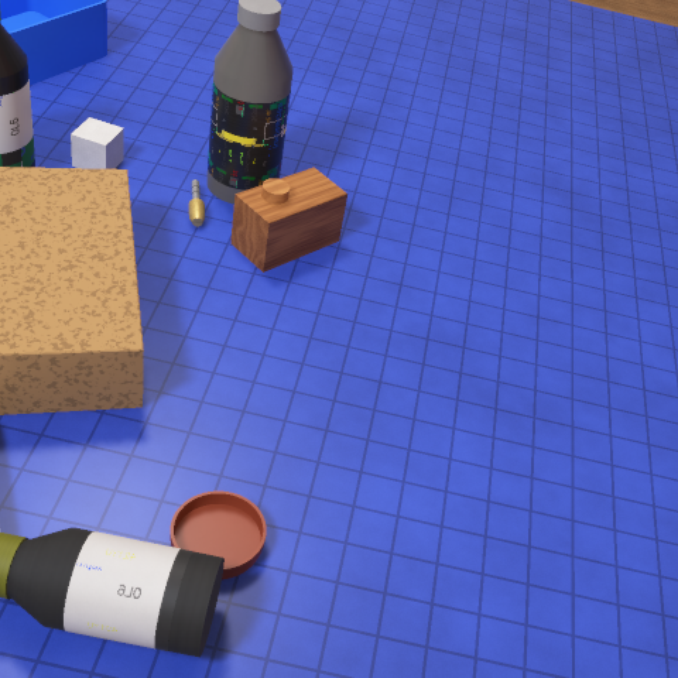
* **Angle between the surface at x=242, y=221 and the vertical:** 0°
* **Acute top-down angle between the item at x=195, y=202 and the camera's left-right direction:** 82°
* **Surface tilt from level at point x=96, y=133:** 1°
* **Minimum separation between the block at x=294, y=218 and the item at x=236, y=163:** 28 millimetres
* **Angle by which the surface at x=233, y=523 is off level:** 0°
